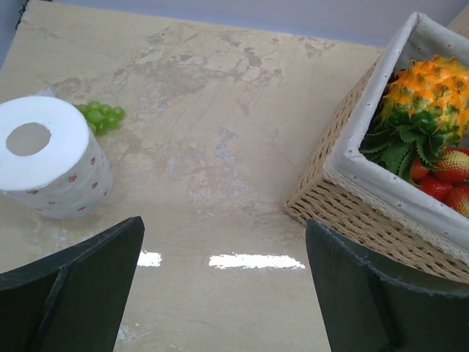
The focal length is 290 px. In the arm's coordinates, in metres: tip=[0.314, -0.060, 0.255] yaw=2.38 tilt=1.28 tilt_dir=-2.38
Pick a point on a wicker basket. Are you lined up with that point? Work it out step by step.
Wicker basket: pixel (316, 198)
Going straight down, the gripper lands at: (204, 276)
Error right in the image ≈ 0.128 m
Error up in the image ≈ 0.083 m
Image right, in the arm's axes = (cos(yaw), sin(yaw)) = (cos(2.38), sin(2.38)) = (-0.724, 0.690)
Image up, in the arm's axes = (-sin(yaw), cos(yaw)) = (-0.690, -0.724)
Move = error right * image right + error up * image up = 0.128 * (-0.724, 0.690) + 0.083 * (-0.690, -0.724) = (-0.150, 0.028) m
Goal = tip + move = (0.314, -0.060) + (-0.150, 0.028) = (0.164, -0.032) m
Length of the move = sqrt((-0.150)^2 + 0.028^2) = 0.153 m
Lined up (within 0.02 m)? 0.153 >= 0.02, so no
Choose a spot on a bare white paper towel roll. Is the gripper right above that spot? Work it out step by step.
Bare white paper towel roll: pixel (56, 170)
Going straight down, the gripper lands at: (204, 276)
Error right in the image ≈ -0.152 m
Error up in the image ≈ 0.083 m
Image right, in the arm's axes = (cos(yaw), sin(yaw)) = (cos(2.38), sin(2.38)) = (-0.724, 0.690)
Image up, in the arm's axes = (-sin(yaw), cos(yaw)) = (-0.690, -0.724)
Move = error right * image right + error up * image up = -0.152 * (-0.724, 0.690) + 0.083 * (-0.690, -0.724) = (0.053, -0.165) m
Goal = tip + move = (0.314, -0.060) + (0.053, -0.165) = (0.367, -0.225) m
Length of the move = sqrt(0.053^2 + (-0.165)^2) = 0.173 m
Lined up (within 0.02 m)? 0.173 >= 0.02, so no
